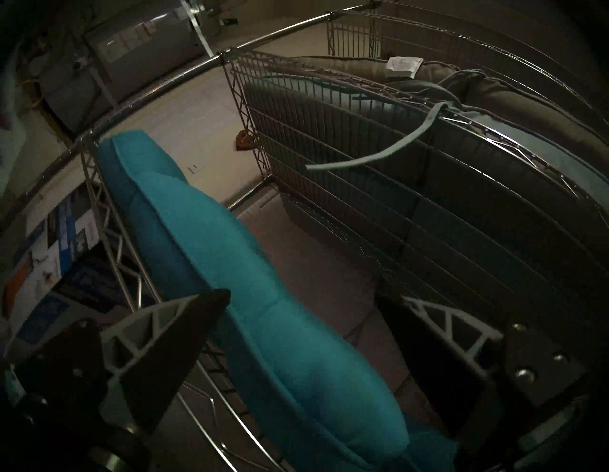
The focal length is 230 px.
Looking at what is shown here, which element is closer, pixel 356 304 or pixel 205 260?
pixel 205 260

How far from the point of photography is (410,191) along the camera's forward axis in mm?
382

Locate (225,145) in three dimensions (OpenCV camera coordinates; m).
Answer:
(-0.377, -0.416, 1.111)

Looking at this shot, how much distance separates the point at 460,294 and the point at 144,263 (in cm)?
56.4

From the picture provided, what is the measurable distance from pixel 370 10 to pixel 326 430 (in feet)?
3.50

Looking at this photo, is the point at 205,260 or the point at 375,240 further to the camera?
the point at 375,240

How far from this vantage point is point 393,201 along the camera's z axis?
1.437ft

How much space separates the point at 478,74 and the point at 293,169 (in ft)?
1.54

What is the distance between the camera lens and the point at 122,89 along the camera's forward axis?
4.975ft

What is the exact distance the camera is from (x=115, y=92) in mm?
1476

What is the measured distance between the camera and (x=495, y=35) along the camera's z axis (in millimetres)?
463

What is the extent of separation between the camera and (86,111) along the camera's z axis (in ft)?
4.53

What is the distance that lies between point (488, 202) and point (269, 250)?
2.317 feet

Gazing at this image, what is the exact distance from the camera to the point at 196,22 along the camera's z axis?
1545mm

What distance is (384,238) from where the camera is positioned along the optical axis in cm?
54.4

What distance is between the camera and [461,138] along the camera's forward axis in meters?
0.26

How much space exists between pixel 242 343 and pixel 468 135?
0.30 meters

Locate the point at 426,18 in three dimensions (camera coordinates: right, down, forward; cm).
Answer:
(39.9, -67.4, 58.6)

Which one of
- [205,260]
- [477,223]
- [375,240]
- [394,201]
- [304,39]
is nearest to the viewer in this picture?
[205,260]

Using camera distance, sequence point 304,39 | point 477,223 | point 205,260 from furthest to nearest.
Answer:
point 304,39, point 477,223, point 205,260

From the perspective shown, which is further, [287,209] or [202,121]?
[202,121]

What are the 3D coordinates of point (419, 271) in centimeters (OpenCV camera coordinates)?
(27.8, 9.7, 52.3)

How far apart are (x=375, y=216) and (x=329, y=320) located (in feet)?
1.22
